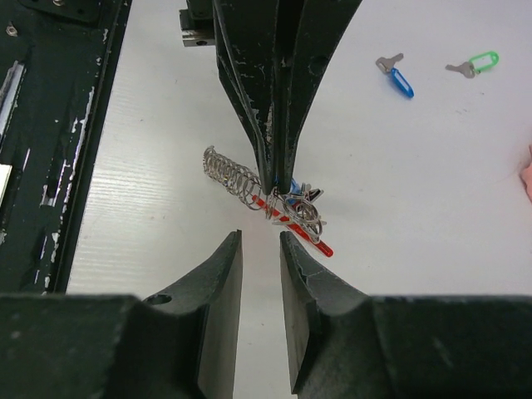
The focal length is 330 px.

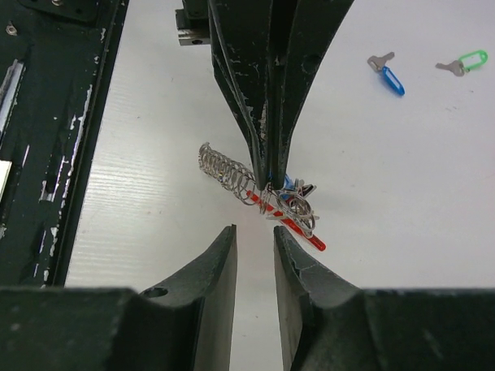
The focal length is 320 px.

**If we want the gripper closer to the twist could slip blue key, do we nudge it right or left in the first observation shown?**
Right.

